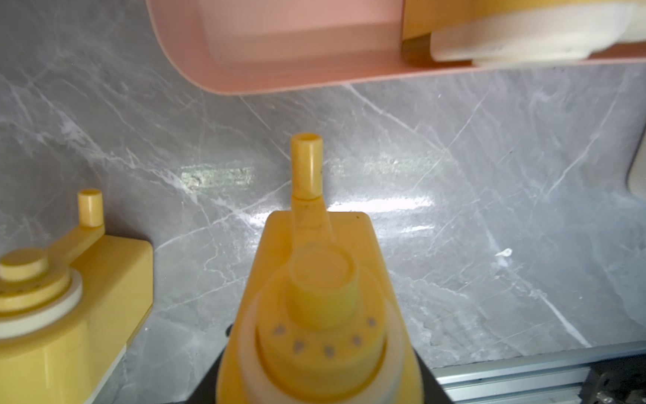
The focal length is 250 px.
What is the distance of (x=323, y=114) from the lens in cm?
15.5

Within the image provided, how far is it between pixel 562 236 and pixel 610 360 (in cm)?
19.2

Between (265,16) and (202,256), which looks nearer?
(265,16)

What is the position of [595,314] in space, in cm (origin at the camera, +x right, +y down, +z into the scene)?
(26.7, 10.3, 25.3)

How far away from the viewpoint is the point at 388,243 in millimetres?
196

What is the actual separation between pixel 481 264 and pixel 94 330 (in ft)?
0.859

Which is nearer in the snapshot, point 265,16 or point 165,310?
point 265,16

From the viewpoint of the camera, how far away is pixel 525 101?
165 millimetres

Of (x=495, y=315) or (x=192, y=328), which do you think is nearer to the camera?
(x=192, y=328)

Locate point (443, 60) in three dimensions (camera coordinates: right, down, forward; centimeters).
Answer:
(5.3, -5.8, 10.8)

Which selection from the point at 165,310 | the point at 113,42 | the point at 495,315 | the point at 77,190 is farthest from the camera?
the point at 495,315

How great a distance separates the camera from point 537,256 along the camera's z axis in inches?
8.54

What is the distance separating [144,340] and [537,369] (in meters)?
0.389

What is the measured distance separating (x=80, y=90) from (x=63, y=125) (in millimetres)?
23

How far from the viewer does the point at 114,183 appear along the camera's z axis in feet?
0.514

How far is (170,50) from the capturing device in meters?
0.101

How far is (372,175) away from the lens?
173 mm

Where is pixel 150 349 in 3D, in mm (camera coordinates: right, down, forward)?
(-142, 113, 210)

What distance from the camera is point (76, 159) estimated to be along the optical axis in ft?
0.488

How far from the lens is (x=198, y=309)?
0.656 ft

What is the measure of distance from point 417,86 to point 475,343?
23.5cm

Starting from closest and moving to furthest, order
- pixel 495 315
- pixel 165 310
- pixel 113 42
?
pixel 113 42
pixel 165 310
pixel 495 315

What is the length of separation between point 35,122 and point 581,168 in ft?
1.191
